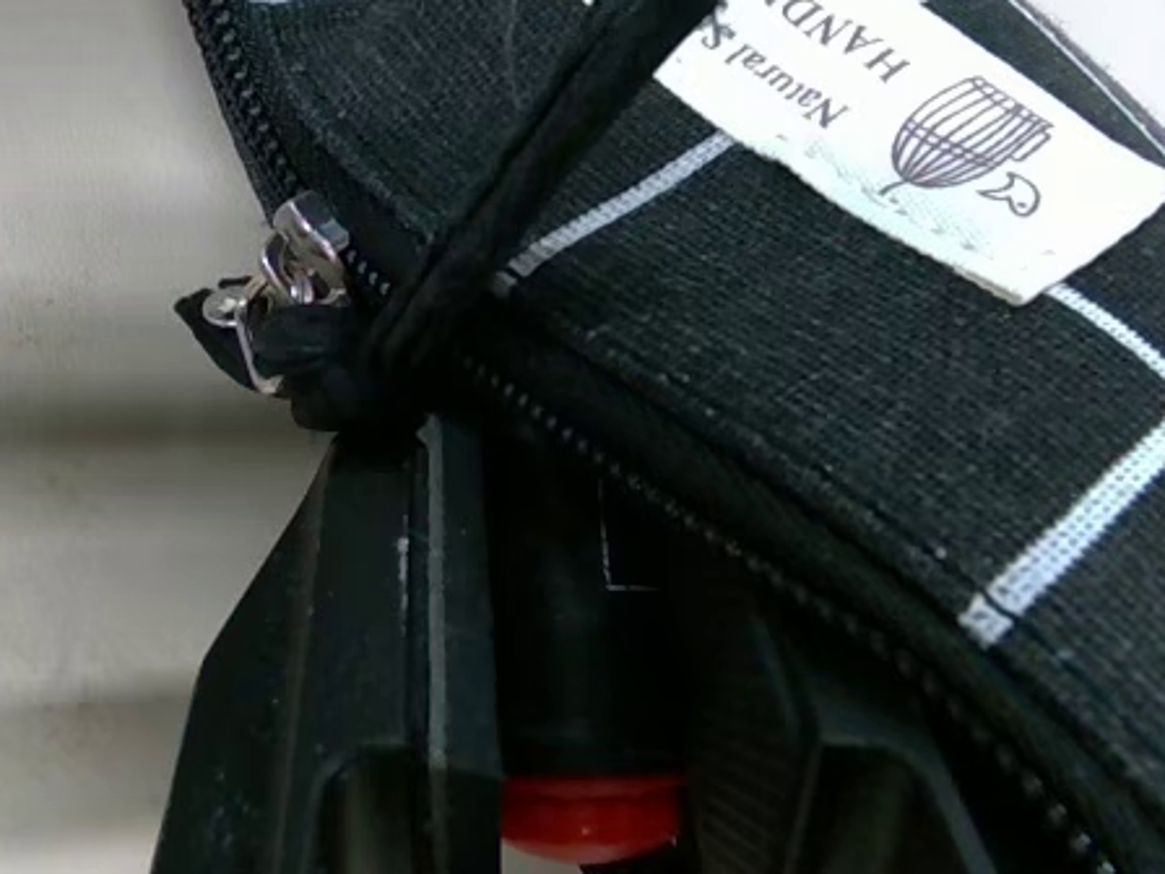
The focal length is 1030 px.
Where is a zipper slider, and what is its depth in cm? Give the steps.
Location: (300, 269)
Edge pixels: (239, 349), (340, 223)
Size in pixels = √((340 − 239)² + (349 − 223)²) = 161 px
Actual size ≈ 1.3 cm
Distance = focal length × actual size / size in pixels = 1030 × 1.3 / 161 = 8.3 cm
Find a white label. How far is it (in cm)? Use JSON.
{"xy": [820, 66], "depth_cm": 8.8}
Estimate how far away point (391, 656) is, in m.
0.061
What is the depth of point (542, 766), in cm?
7.1
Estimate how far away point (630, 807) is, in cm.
7.3
